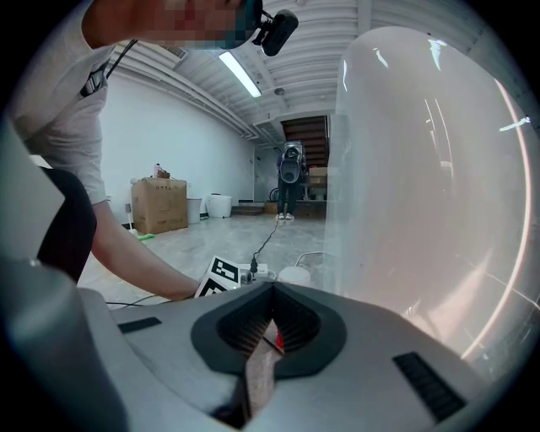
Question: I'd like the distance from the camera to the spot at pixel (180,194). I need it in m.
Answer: Looks like 1.461 m.

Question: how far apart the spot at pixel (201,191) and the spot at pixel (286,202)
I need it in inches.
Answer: approx 76.3 in

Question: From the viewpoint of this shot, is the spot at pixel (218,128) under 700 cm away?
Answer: Yes.

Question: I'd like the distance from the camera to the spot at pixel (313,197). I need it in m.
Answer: Depth: 3.174 m.

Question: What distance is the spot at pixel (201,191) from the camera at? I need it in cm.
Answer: Roughly 263.1 cm.

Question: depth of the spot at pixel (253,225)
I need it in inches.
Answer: It's 71.0 in away.

